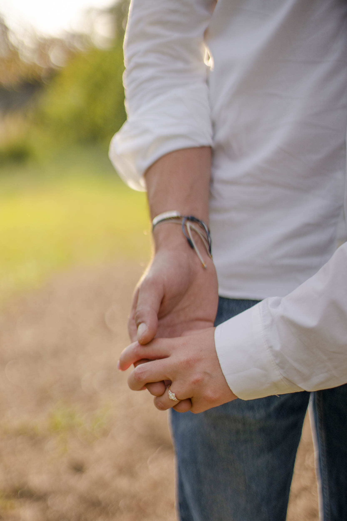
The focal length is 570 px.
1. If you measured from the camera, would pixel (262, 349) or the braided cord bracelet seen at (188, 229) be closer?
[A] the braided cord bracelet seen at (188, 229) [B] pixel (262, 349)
[B] pixel (262, 349)
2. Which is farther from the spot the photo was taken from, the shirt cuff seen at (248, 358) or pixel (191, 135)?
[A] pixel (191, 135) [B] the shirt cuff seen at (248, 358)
[A] pixel (191, 135)
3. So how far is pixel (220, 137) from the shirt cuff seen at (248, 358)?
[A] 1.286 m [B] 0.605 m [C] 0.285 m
[C] 0.285 m
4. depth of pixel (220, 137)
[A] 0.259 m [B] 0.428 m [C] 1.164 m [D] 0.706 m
[D] 0.706 m
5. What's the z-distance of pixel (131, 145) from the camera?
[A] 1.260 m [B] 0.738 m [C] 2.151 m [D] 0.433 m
[B] 0.738 m
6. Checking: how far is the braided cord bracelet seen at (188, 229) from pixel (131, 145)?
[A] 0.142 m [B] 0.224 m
[A] 0.142 m
